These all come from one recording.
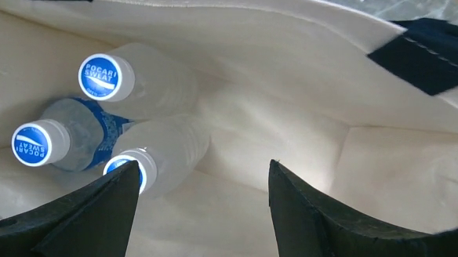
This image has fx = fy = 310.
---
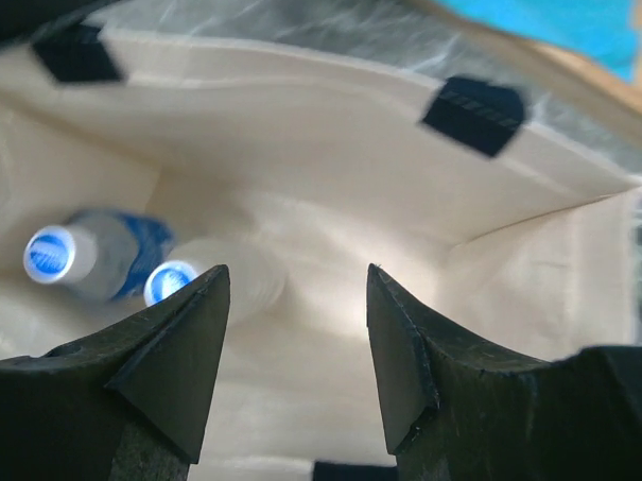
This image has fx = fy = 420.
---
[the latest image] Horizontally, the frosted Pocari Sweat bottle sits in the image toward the left.
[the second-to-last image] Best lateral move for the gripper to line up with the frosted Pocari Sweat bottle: left.
